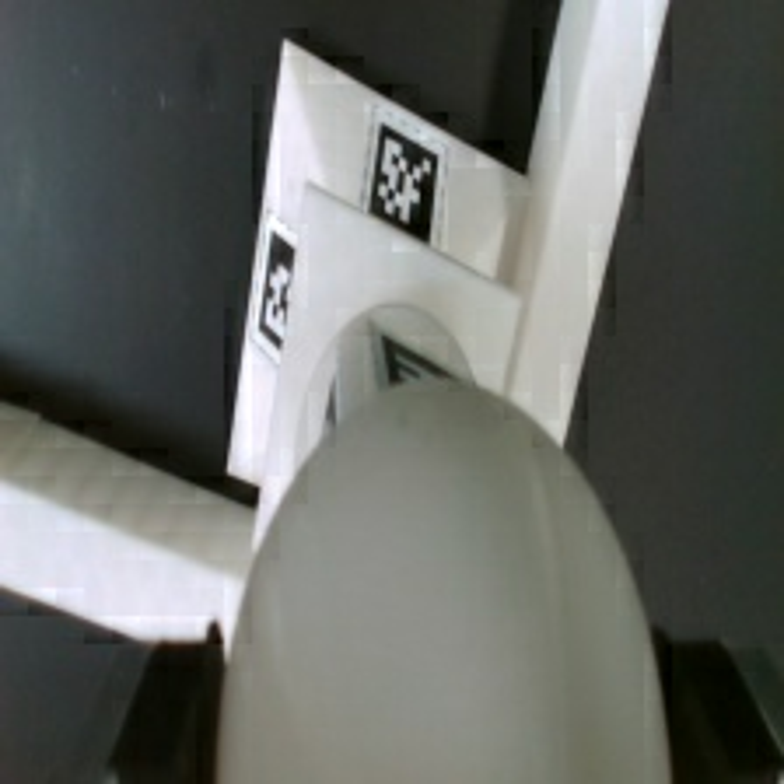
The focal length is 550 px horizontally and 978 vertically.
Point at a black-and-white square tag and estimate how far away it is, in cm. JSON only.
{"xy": [404, 190], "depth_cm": 17.4}
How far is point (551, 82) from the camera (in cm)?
18.4
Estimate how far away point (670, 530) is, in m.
0.225
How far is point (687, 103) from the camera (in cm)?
19.6
